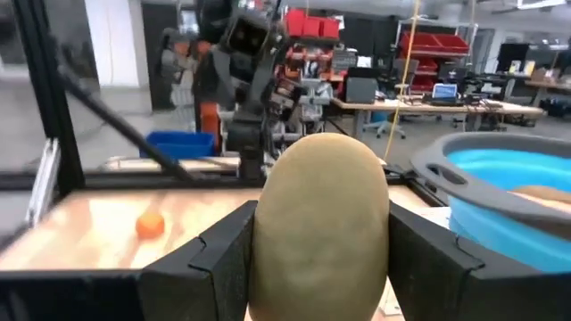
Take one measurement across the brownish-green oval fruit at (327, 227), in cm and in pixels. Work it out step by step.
True size ≈ 4.0 cm
Endpoints: (254, 226), (387, 228)
Size in pixels = √((387 - 254)² + (228 - 226)²) = 133 px
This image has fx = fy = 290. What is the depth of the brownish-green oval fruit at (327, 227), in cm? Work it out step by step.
Distance from the camera = focal length · true size / size in pixels = 290 · 4.0 / 133 = 8.7 cm
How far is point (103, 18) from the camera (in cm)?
407.0
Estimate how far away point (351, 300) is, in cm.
8.1
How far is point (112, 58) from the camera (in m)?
4.215
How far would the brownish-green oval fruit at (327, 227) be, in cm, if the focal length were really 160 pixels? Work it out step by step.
Distance from the camera = focal length · true size / size in pixels = 160 · 4.0 / 133 = 4.8 cm
